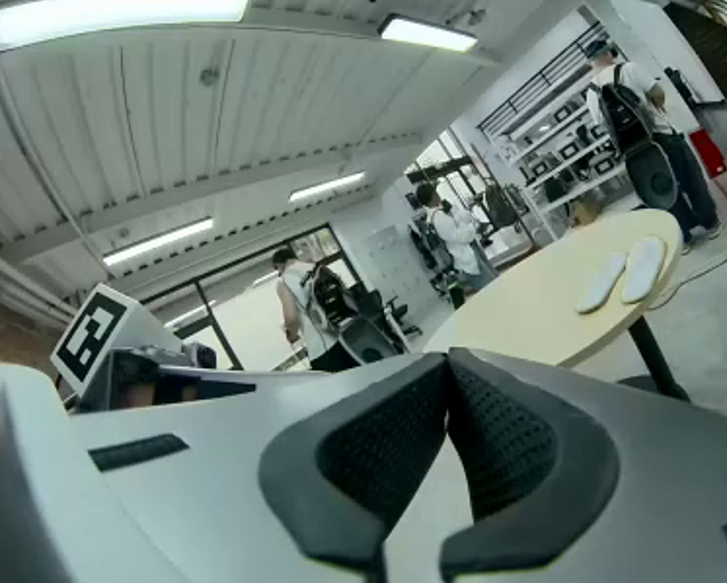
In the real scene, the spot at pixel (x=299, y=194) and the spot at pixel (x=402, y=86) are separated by 6.3 feet, point to point.
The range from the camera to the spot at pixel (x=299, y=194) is 12.5 feet.
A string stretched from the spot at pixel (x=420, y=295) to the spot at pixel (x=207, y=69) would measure 15.3 feet.
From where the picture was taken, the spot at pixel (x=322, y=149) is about 12.2 feet away.
